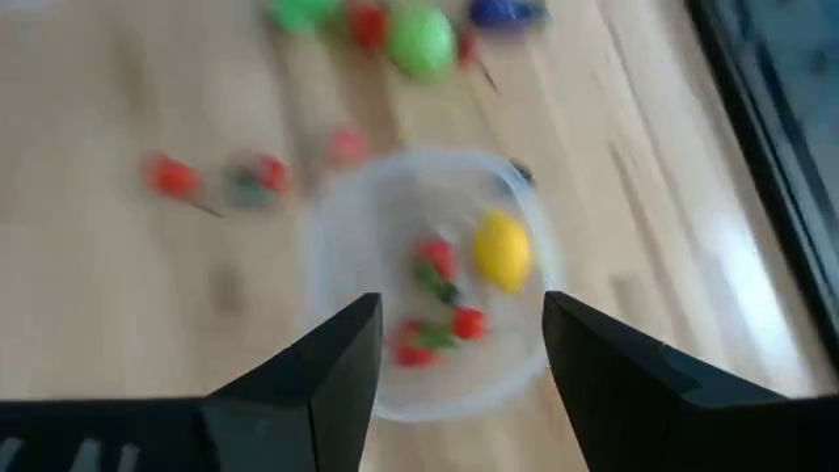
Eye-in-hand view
1. If you trim the photo inward from its left edge, which gets cut off first, the lemon or the tupperware?
A. the lemon
B. the tupperware
B
2. If I put my fingers on the right side of the tupperware, from the camera's view, are they between the tupperware and the lemon?
A. no
B. yes
B
